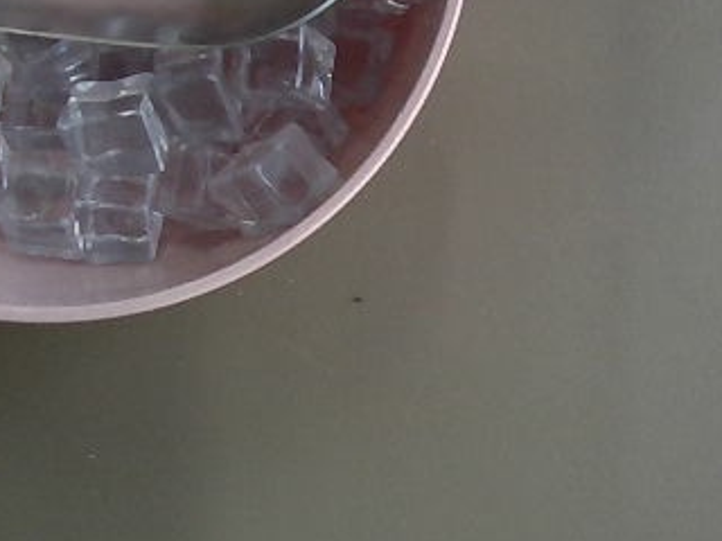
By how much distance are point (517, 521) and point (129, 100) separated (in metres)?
0.181

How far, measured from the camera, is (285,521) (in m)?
0.343

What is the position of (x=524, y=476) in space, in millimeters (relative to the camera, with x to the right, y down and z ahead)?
(54, 69, 343)

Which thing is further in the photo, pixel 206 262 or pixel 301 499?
pixel 301 499

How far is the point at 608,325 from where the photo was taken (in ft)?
1.130

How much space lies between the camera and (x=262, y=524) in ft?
1.124

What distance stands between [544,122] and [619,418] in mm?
102

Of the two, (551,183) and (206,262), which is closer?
(206,262)

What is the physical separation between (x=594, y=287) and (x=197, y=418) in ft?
0.452

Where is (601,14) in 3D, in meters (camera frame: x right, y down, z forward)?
(0.081, -0.086, 0.348)

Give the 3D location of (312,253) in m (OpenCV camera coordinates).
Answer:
(-0.016, -0.005, 0.345)

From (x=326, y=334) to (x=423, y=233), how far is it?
0.152 feet

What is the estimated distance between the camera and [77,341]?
1.129ft

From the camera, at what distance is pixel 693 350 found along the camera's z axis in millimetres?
344

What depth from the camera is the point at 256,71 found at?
0.930ft

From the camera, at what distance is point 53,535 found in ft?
1.124

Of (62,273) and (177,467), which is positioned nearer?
(62,273)

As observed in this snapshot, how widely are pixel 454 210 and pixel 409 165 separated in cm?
2.1

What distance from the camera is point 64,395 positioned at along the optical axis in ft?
1.128

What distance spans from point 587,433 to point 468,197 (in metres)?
0.089

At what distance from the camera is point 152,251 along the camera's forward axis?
0.297 metres
